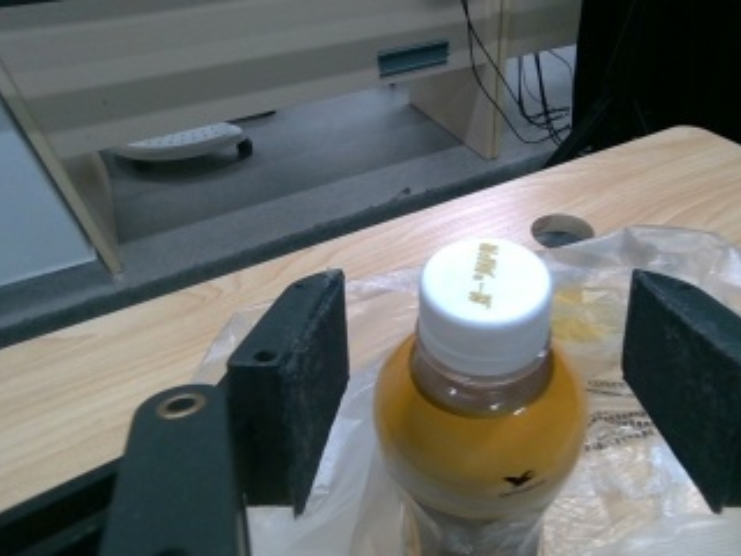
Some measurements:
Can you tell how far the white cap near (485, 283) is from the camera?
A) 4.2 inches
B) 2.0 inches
A)

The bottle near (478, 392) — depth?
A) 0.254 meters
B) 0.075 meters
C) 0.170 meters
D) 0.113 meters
D)

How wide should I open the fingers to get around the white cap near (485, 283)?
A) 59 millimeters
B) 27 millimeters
B)

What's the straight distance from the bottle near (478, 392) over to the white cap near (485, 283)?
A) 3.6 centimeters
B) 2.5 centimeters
B)

